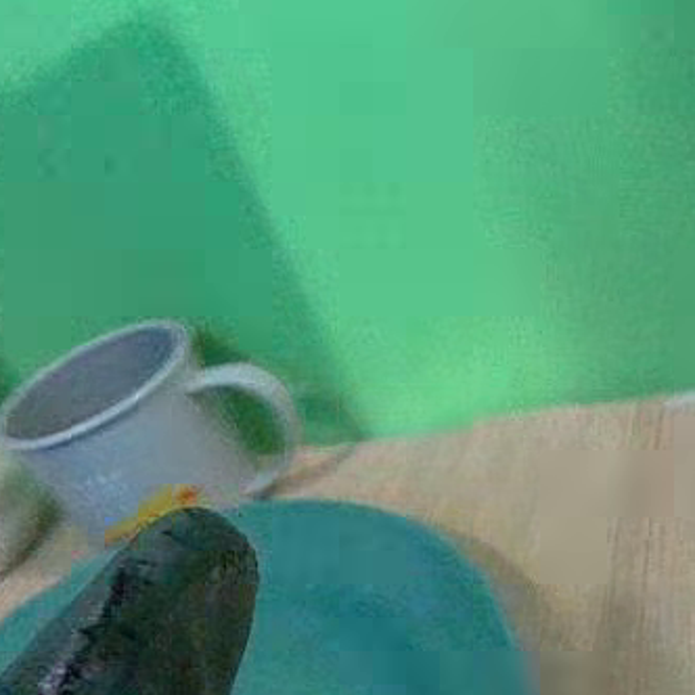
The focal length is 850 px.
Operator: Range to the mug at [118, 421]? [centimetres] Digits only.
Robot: 31.8
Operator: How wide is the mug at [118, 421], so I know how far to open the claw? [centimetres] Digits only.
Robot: 10.1
